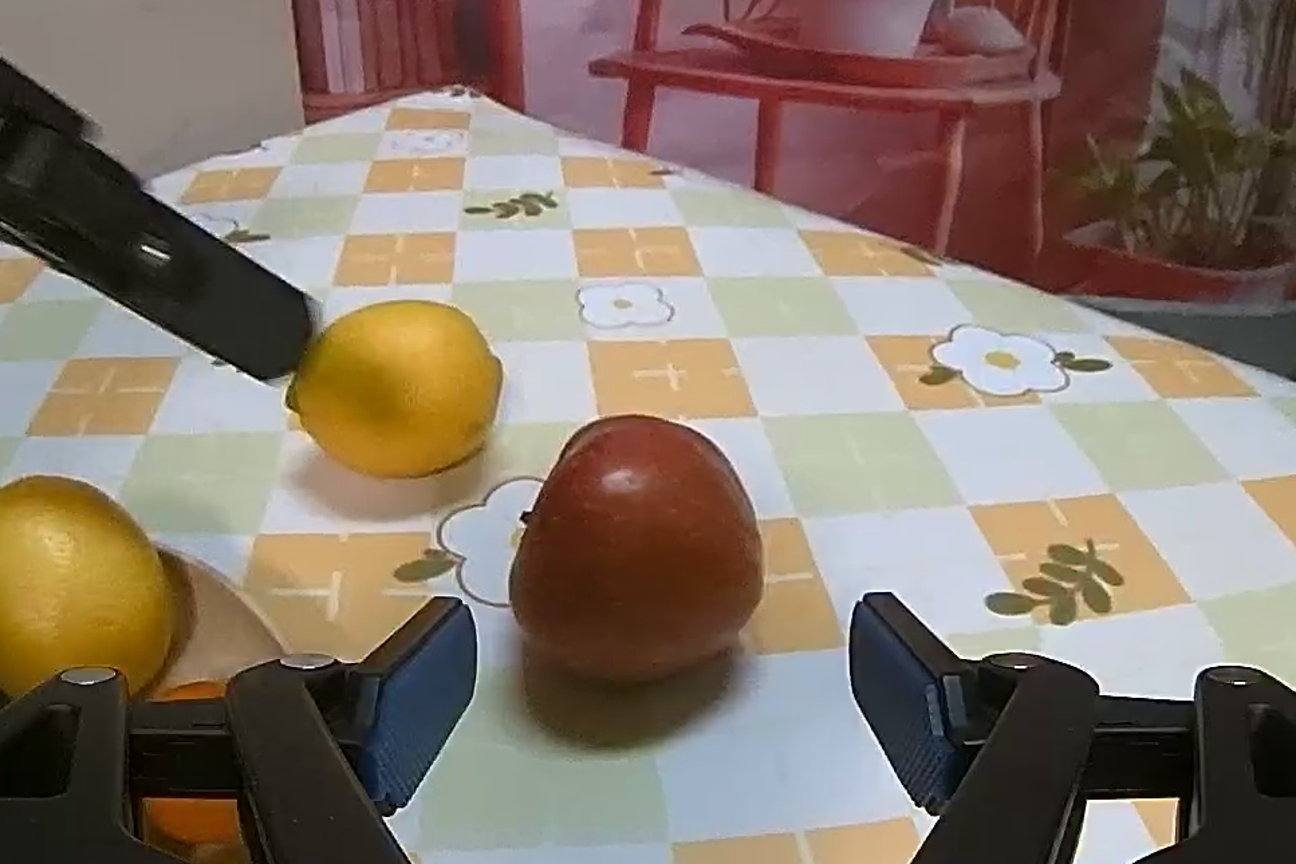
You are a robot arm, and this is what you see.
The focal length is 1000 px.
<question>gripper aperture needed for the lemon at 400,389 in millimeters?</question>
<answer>60mm</answer>
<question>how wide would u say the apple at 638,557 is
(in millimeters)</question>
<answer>57mm</answer>
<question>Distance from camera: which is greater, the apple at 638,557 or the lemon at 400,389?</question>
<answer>the lemon</answer>
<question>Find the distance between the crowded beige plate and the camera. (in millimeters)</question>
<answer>224mm</answer>
